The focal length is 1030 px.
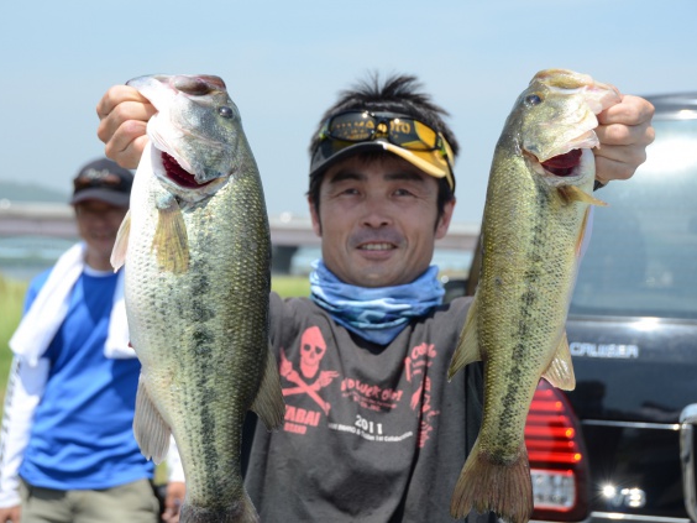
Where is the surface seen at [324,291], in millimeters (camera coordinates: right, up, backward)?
(-81, -100, -3474)

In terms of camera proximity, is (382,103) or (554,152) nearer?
(554,152)

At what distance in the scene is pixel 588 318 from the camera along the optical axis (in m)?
3.95

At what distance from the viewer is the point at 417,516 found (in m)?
3.07

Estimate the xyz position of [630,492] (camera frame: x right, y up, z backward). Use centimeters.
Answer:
(101, -82, -368)

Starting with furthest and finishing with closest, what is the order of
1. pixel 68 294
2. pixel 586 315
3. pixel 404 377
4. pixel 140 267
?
pixel 68 294 > pixel 586 315 > pixel 404 377 > pixel 140 267

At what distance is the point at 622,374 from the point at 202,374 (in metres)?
1.71

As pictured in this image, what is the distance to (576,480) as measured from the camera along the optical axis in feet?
12.1

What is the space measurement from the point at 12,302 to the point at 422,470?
13400mm

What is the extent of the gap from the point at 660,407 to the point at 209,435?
1.76m

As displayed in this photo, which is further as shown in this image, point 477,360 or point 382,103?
point 382,103

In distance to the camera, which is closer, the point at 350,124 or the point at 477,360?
the point at 477,360

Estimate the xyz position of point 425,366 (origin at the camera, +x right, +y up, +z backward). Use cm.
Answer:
(24, -33, -326)

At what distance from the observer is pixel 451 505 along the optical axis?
2.76m

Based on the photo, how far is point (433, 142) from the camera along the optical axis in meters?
3.56

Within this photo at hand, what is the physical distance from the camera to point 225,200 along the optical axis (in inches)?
107

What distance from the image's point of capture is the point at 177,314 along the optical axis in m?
2.65

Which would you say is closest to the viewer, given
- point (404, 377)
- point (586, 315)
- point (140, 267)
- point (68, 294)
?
point (140, 267)

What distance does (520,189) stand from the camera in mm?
2841

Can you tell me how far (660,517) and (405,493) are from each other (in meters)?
1.09

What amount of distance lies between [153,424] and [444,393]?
0.93 m

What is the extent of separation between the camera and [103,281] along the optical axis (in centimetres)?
528

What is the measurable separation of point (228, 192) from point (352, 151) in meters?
0.84
